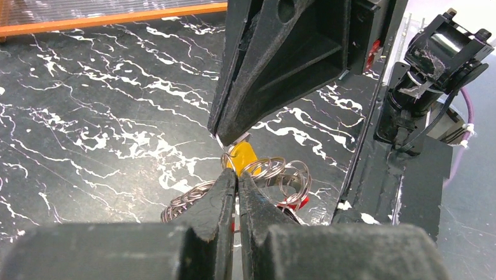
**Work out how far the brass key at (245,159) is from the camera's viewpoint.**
15 cm.

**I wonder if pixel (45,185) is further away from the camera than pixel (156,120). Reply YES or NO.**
NO.

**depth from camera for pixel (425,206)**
36 cm.

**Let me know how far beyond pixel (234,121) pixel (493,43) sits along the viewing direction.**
18 cm.

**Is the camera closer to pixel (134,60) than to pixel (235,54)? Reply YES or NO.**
NO.

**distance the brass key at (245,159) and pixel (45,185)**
30 cm.

